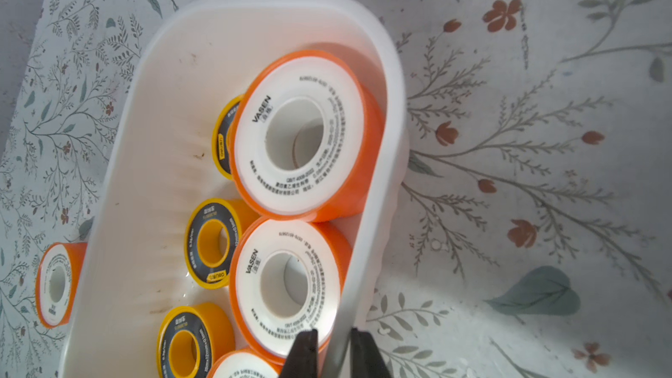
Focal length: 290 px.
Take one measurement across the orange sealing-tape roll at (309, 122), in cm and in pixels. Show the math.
Physical size ≈ 7.1 cm
Edge pixels: (284, 219), (326, 52)
Size in pixels = sqrt((326 - 284)^2 + (219 - 52)^2) = 172 px
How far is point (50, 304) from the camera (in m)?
0.268
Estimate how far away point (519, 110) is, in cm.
13.5
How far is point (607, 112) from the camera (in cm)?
12.1
